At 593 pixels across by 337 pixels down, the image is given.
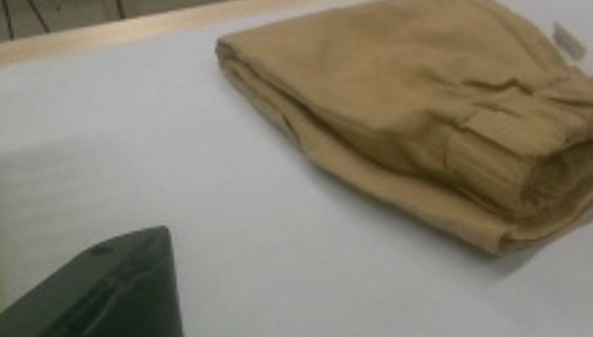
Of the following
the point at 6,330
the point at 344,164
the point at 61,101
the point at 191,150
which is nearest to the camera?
the point at 6,330

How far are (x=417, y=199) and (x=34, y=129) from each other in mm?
199

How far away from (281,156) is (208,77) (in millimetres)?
98

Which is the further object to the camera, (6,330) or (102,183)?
(102,183)

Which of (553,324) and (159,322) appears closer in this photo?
(159,322)

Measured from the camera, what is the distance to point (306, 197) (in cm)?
25.6

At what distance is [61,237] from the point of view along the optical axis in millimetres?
245

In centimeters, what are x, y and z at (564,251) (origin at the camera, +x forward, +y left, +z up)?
(21.6, -10.5, -3.2)

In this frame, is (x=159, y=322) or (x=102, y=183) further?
(x=102, y=183)

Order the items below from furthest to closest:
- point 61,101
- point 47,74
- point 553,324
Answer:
point 47,74 → point 61,101 → point 553,324

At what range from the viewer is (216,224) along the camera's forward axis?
0.245 metres

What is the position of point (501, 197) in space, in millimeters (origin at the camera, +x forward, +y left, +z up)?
(215, -78, -11)

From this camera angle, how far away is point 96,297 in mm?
75

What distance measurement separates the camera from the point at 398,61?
31.5 centimetres

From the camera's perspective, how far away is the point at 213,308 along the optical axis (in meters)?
0.207

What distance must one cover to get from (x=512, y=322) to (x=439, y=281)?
0.031 metres

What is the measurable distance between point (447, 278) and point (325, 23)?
0.688 feet

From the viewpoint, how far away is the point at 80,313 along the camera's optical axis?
71mm

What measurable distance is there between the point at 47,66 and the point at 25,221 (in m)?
0.153

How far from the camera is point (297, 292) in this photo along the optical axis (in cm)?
21.0

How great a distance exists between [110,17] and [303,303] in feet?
4.482

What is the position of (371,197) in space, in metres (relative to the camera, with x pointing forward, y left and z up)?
(0.253, -0.033, -0.012)

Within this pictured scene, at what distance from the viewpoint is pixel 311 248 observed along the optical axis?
228mm
